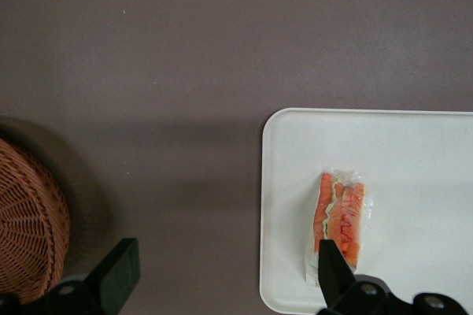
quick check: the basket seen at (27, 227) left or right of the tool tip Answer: Left, I think.
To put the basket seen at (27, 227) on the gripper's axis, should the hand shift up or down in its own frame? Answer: The gripper should go down.
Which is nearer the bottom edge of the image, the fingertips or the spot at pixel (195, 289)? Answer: The spot at pixel (195, 289) is closer to the bottom edge than the fingertips.
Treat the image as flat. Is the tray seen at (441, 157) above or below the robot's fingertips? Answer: The tray seen at (441, 157) appears above the robot's fingertips in the image.
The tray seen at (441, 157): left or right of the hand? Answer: Hmm, right.
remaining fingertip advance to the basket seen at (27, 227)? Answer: About 225 mm along the axis.
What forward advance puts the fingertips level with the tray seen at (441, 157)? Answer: It's 193 mm.
